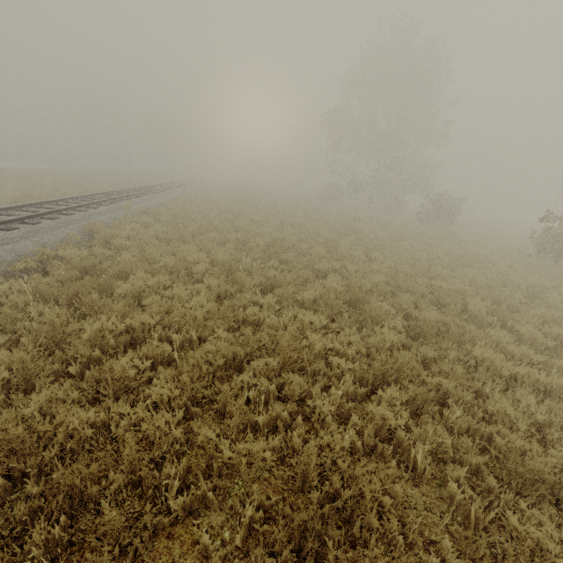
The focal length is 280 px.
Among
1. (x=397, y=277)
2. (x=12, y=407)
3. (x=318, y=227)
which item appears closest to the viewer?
(x=12, y=407)

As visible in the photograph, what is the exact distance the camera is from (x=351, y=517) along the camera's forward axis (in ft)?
9.57

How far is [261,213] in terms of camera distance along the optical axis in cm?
1962

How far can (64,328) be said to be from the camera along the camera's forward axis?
4746 mm

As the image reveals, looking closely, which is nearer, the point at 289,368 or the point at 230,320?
the point at 289,368

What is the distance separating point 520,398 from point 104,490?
5.59 m

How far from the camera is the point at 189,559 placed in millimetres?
2332

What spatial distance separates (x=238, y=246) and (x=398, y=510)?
929 cm

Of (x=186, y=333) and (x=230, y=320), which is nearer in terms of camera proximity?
(x=186, y=333)

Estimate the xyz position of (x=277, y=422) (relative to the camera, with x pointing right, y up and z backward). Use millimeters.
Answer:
(-51, -1826, -3641)

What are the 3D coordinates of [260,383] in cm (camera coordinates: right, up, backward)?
(-32, -157, -432)

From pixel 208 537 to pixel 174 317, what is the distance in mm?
3811

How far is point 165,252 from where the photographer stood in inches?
381

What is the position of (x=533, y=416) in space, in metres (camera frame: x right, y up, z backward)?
(3.57, -1.91, -3.98)

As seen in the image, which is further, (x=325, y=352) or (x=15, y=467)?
(x=325, y=352)

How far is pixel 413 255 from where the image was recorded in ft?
44.0

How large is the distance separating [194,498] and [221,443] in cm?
53

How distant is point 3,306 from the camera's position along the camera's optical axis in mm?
5531

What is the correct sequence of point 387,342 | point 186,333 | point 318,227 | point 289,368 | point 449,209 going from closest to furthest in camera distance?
point 289,368
point 186,333
point 387,342
point 318,227
point 449,209
